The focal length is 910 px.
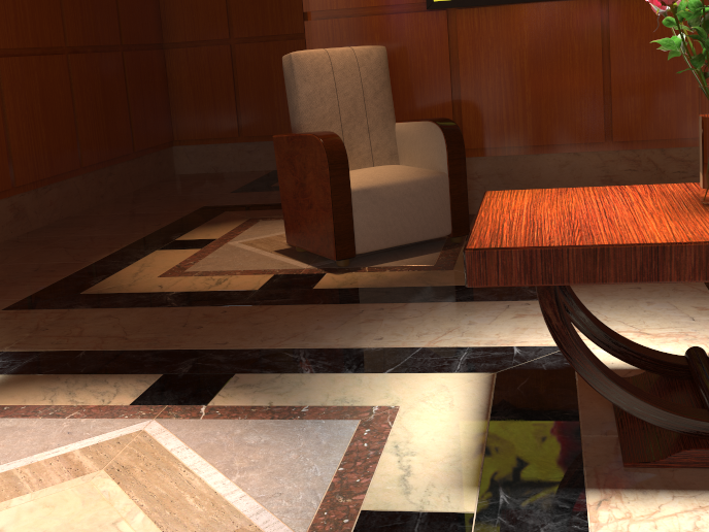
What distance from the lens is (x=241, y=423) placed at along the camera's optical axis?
2497mm

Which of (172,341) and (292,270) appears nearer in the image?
(172,341)

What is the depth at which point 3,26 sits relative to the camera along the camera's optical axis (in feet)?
17.2

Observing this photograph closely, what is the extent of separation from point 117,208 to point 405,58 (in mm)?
2388

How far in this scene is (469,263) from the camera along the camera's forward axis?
193 cm

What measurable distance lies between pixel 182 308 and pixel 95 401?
93cm

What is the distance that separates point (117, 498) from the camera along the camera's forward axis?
2141 mm

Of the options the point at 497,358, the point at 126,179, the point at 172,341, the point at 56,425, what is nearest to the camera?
the point at 56,425

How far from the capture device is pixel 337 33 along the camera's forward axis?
4.92 m

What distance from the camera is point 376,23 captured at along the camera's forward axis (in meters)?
4.86

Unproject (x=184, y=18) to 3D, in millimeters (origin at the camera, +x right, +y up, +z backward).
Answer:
(-1375, 2007, -7309)

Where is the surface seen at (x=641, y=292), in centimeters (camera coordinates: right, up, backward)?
(106, -10, -336)

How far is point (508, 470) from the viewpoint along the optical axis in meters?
2.11

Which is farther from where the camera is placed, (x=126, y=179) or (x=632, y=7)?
(x=126, y=179)

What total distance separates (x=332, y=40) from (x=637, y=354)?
3042 mm

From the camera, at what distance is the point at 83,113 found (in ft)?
20.2

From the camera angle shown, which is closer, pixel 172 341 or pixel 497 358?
pixel 497 358

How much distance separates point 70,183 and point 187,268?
213cm

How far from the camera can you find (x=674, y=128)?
4.69m

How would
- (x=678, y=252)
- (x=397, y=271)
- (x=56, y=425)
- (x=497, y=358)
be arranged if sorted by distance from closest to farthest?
(x=678, y=252), (x=56, y=425), (x=497, y=358), (x=397, y=271)

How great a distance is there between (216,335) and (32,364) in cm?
61

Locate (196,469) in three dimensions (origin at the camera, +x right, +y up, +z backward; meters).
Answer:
(-0.38, -0.48, -2.25)

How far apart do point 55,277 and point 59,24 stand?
7.43ft
